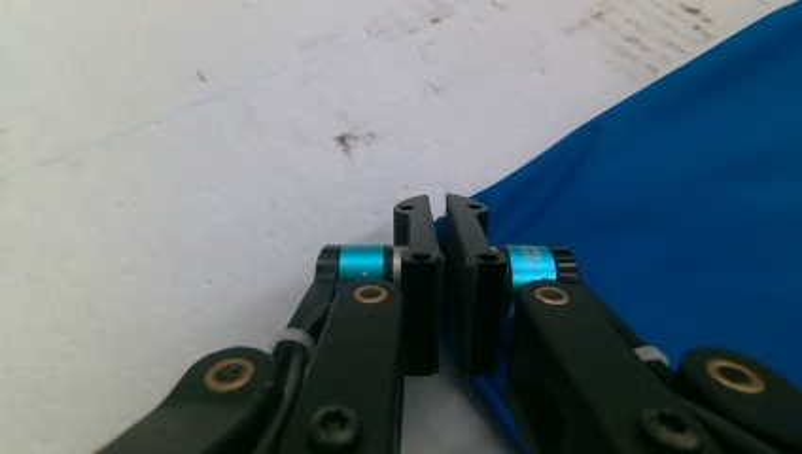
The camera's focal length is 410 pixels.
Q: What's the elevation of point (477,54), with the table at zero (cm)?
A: 0.0 centimeters
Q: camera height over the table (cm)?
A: 10.5 centimeters
